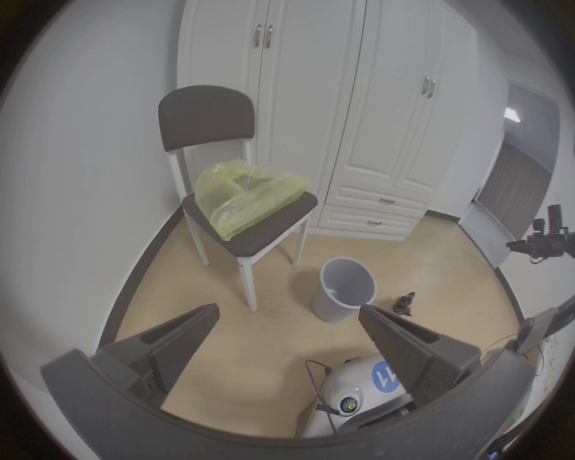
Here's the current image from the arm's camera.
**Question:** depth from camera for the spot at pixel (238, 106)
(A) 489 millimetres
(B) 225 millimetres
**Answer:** (A)

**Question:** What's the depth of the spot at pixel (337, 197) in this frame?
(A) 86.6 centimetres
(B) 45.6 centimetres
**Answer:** (A)

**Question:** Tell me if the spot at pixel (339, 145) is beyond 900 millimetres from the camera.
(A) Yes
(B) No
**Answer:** (B)

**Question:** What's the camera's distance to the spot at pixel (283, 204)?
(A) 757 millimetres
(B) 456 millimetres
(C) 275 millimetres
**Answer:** (B)

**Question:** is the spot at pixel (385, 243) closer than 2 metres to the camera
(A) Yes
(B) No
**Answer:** (A)

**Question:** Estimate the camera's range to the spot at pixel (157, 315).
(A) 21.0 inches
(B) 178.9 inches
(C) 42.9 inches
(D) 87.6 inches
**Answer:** (A)

